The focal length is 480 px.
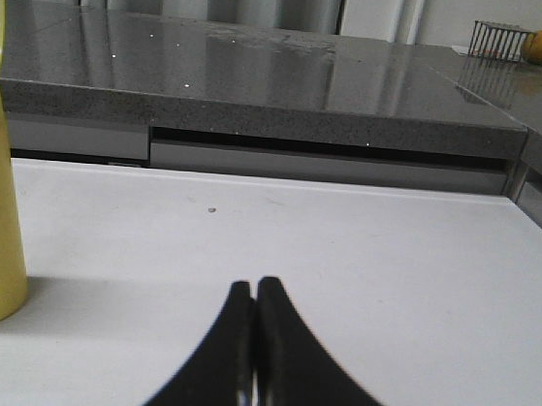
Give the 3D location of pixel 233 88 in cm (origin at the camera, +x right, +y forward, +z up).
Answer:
(-4.8, 59.4, 14.4)

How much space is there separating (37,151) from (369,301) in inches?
16.77

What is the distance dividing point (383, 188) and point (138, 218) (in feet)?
1.018

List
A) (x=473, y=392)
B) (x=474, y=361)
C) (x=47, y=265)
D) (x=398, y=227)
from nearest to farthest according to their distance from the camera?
(x=473, y=392) < (x=474, y=361) < (x=47, y=265) < (x=398, y=227)

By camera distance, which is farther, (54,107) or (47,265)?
(54,107)

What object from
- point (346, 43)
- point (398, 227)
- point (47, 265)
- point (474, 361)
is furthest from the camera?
point (346, 43)

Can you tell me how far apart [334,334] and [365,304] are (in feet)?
0.161

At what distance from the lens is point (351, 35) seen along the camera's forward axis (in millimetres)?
1104

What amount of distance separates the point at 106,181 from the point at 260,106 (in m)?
0.197

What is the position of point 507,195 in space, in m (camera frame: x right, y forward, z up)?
(0.305, 0.632, 0.010)

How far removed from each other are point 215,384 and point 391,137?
1.752 feet

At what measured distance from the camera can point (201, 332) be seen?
356 millimetres

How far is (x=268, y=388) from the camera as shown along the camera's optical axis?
3.43 inches

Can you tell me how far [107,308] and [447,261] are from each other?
0.323 meters

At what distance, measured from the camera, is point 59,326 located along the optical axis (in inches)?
13.46

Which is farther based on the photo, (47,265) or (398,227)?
(398,227)

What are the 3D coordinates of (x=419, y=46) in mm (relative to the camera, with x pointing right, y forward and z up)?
(334, 1084, 355)

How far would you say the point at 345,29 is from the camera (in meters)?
1.099

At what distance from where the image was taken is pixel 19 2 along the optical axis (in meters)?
0.977

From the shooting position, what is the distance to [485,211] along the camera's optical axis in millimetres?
591

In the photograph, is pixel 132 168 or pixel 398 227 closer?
pixel 398 227

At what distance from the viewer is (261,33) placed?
0.989 metres

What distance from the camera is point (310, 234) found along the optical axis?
0.497m
